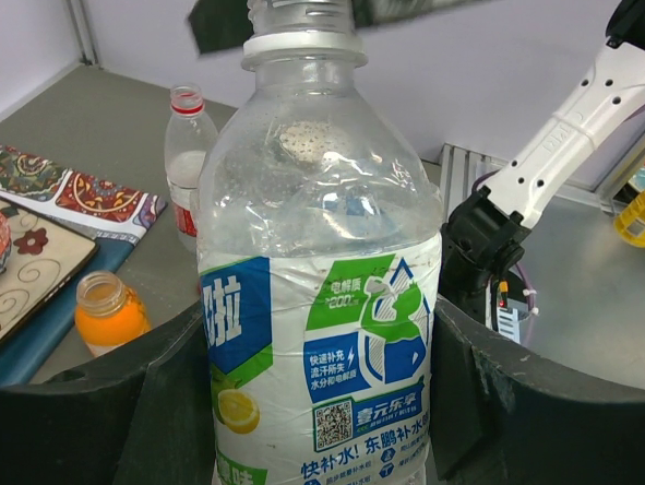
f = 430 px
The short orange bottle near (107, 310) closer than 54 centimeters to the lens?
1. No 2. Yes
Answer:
2.
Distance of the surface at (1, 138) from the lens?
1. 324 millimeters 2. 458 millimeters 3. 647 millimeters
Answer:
3.
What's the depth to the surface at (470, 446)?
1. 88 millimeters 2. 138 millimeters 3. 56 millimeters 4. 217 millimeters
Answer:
1.
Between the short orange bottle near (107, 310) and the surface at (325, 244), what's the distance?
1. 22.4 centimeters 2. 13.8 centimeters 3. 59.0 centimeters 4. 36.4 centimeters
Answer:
4.
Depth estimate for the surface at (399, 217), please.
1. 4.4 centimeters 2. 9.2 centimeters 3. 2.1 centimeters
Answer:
2.
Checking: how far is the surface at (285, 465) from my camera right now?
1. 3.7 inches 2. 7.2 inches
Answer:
1.
